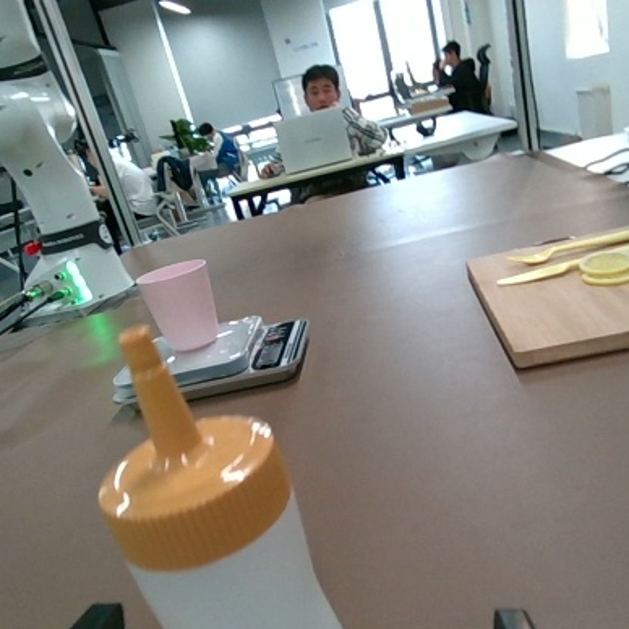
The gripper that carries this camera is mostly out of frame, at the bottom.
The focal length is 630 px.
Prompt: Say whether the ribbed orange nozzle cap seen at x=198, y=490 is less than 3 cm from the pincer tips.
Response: No

